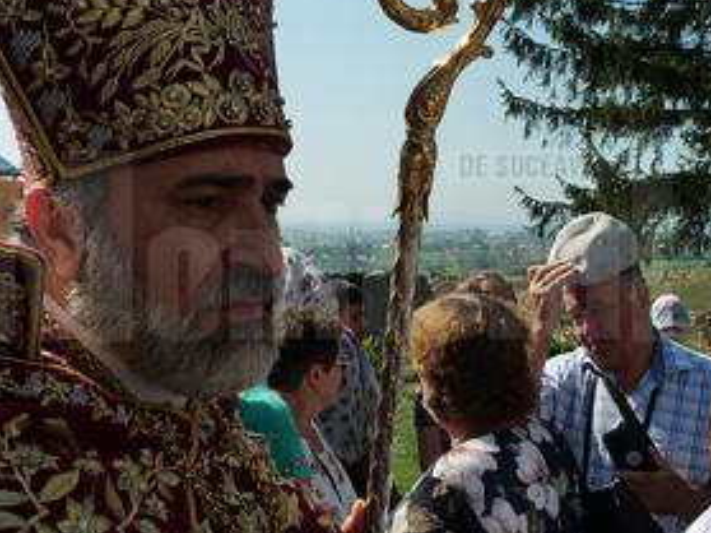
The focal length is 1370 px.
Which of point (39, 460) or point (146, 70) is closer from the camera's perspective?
point (39, 460)

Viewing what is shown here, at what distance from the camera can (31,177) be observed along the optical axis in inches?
87.0

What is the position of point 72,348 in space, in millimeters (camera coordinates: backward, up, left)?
(-2026, -121, 420)

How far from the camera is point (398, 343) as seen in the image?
222cm

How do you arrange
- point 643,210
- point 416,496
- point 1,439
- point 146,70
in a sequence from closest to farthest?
point 1,439 < point 146,70 < point 416,496 < point 643,210

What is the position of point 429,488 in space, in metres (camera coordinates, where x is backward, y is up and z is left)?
(-3.61, -0.58, -0.19)

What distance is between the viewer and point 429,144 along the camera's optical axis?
2194 mm

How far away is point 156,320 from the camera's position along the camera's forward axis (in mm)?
2079

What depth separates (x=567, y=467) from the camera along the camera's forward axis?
151 inches

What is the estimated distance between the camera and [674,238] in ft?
88.6

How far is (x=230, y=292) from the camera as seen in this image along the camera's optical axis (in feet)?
7.02

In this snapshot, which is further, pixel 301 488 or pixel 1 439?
pixel 301 488

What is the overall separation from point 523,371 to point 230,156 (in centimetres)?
182

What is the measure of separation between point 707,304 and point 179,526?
83.0 ft

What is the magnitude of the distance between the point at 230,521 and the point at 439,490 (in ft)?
5.21

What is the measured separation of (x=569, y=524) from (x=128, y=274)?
6.79 ft

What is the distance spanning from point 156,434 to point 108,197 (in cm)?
38

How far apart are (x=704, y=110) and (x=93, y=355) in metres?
25.7

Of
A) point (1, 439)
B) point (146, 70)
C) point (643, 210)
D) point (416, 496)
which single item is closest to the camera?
point (1, 439)

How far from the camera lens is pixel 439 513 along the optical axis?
3.53 metres

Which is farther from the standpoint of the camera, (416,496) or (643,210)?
(643,210)

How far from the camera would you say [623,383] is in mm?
5137

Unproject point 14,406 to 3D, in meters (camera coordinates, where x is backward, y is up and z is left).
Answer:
(-1.78, -0.18, 0.44)
